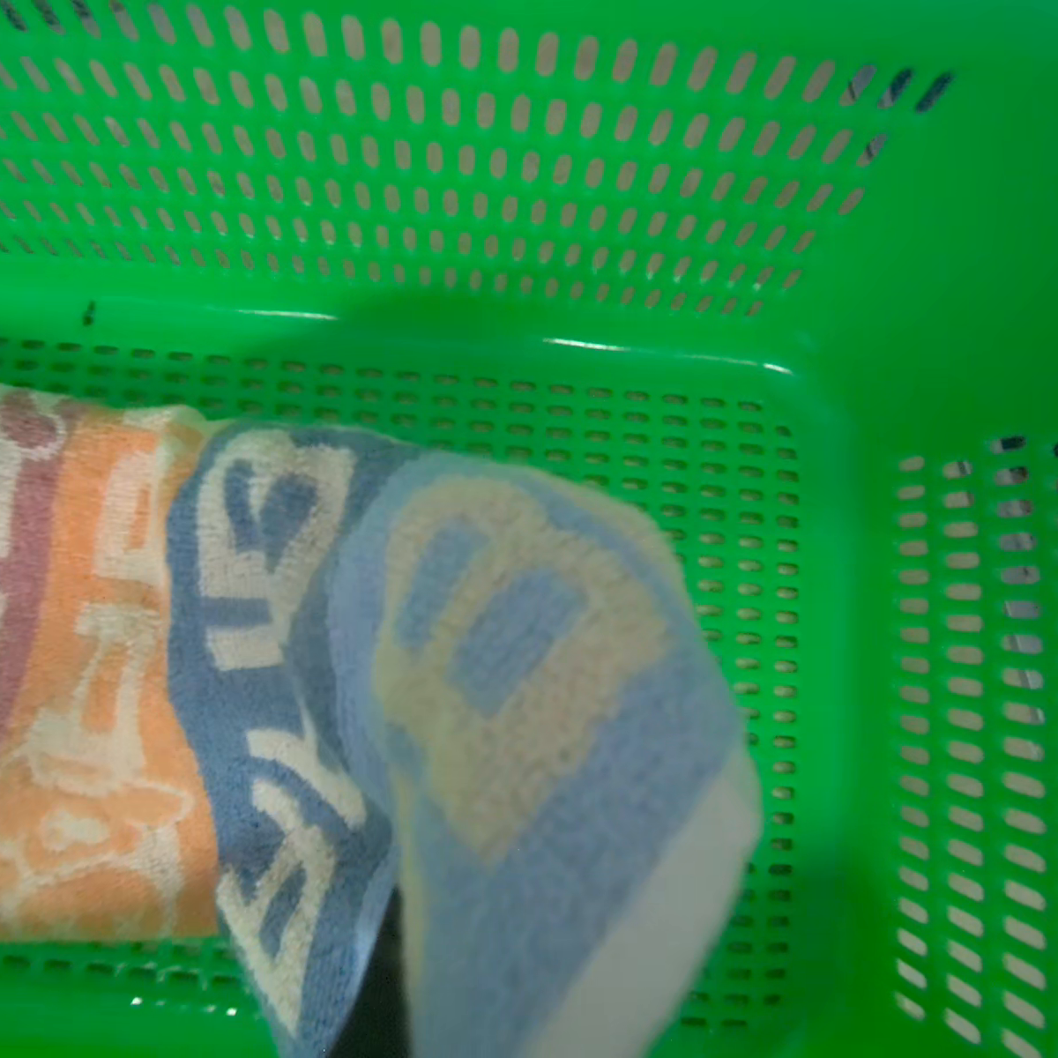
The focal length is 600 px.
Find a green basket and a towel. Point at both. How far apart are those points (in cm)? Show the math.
Green basket: at (859, 277), depth ≈ 15.1 cm
Towel: at (160, 674), depth ≈ 14.5 cm
Gap across the image ≈ 19.7 cm
Depth gap = 15.1 - 14.5 = 0.6 cm
Total distance = sqrt(gap across the image^2 + depth gap^2) = sqrt(19.7^2 + 0.6^2) = 19.7 cm
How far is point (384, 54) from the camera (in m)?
0.115
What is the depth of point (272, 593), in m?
0.132
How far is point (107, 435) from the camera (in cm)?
16.0
